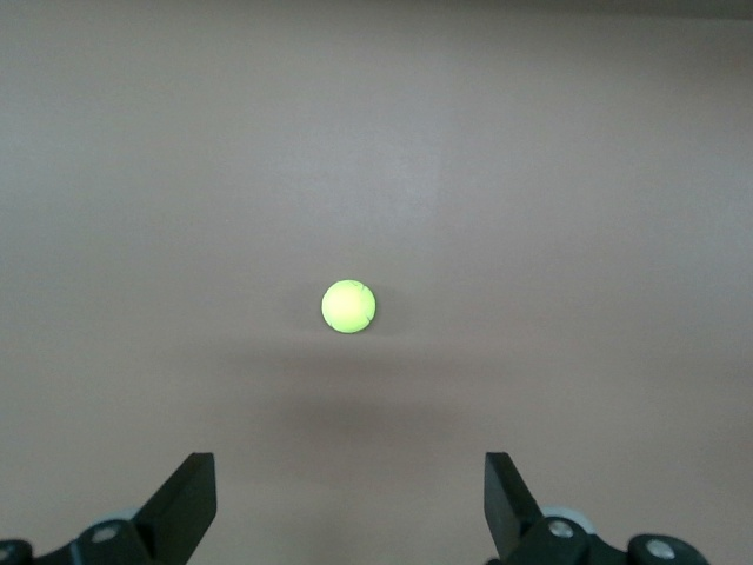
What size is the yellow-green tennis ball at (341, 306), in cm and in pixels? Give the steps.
Actual size ≈ 6.5 cm
Opposite edges: (321, 306), (374, 306)
Apparent size = 374 - 321 = 53 px
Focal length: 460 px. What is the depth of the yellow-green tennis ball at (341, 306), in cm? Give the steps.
Depth = focal length × actual size / apparent size = 460 × 6.5 / 53 = 56.4 cm
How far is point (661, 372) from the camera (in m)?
0.608
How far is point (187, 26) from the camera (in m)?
0.569
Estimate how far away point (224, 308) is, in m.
0.600
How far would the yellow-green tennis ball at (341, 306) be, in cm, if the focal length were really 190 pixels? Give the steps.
Depth = focal length × actual size / apparent size = 190 × 6.5 / 53 = 23.3 cm
